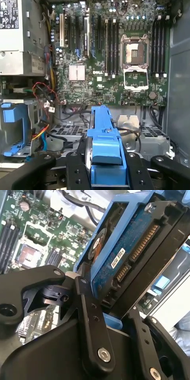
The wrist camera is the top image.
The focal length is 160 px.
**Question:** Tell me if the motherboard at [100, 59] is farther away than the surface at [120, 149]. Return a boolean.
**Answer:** True

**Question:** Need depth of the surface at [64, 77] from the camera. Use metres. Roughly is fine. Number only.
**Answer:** 0.45

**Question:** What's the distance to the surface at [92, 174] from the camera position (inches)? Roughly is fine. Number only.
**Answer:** 4

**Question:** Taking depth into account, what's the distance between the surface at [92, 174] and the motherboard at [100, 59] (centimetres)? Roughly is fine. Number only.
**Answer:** 38

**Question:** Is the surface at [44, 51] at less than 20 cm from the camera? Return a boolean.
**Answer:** False

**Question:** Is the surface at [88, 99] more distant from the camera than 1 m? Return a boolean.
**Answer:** False

